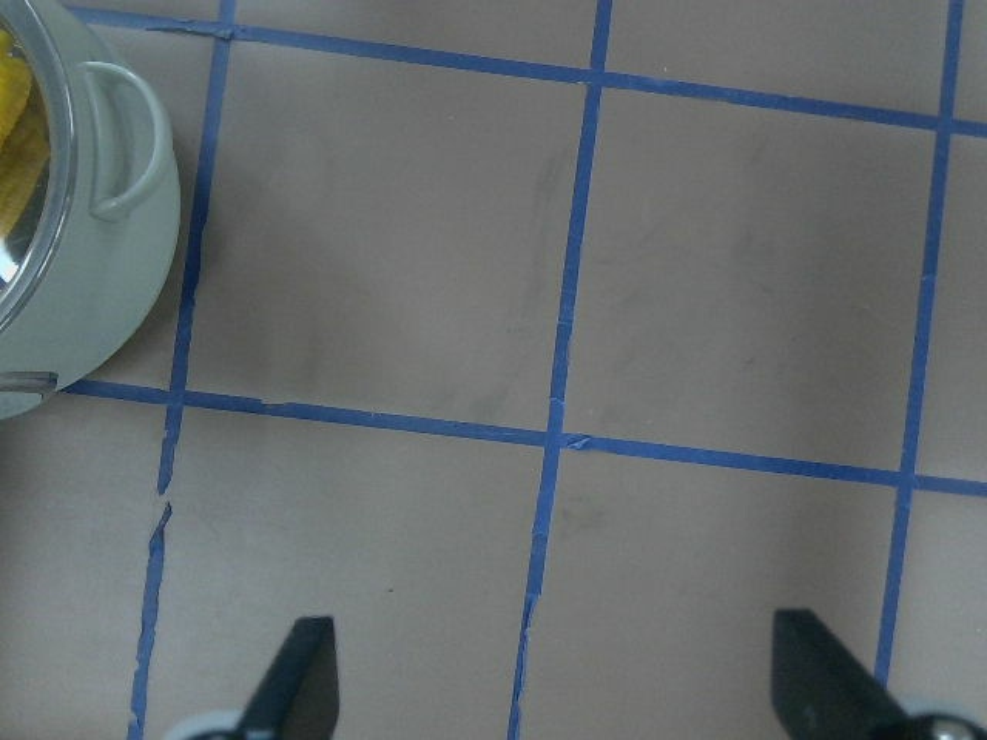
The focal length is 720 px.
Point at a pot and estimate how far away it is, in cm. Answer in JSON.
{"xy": [94, 262], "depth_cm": 35.5}
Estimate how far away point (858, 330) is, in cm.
47.2
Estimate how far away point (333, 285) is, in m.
0.462
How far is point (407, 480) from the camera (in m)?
0.465
